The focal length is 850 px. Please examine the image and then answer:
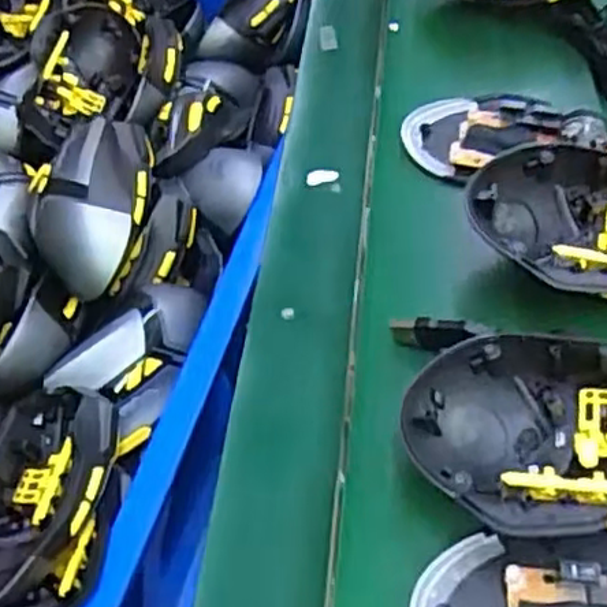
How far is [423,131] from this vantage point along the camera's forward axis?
1.532 ft

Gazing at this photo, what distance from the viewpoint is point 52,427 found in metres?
0.457

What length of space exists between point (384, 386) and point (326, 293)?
5.8 cm

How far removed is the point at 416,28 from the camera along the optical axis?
1.790ft

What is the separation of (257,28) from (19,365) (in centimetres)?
35.8

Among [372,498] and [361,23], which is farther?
[361,23]

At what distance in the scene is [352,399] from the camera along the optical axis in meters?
0.385

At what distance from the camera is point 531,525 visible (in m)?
0.300

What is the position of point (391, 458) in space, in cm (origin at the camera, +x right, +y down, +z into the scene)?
(3.6, 6.4, 36.1)

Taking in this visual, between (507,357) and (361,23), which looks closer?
(507,357)

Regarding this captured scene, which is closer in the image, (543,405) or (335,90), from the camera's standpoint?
(543,405)

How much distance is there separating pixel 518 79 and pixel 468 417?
0.863 feet

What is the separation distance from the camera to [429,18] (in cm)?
54.0

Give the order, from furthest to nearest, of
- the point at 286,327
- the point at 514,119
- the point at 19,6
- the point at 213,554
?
the point at 19,6, the point at 514,119, the point at 286,327, the point at 213,554

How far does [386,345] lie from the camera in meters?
0.394

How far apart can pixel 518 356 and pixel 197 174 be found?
0.281 m

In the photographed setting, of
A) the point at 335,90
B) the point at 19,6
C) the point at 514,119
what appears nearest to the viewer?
the point at 514,119

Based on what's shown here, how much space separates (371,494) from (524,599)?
7.2 centimetres

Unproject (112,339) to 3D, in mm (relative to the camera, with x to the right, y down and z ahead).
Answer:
(-107, 20, 477)

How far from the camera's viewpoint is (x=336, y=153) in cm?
46.4

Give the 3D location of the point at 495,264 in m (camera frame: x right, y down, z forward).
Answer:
(0.090, -0.019, 0.406)

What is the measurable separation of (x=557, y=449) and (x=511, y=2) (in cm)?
29.9

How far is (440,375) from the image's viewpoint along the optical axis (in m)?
0.348
